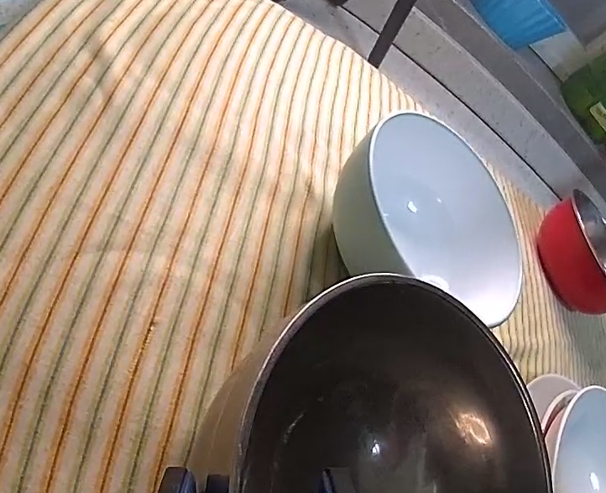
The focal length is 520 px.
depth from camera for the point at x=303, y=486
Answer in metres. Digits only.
0.163
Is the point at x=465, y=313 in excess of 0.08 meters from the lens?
Yes.
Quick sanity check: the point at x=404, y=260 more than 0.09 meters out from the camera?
Yes.
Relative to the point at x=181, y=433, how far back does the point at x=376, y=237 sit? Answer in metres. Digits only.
0.035
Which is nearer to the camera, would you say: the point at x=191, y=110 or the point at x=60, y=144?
point at x=60, y=144
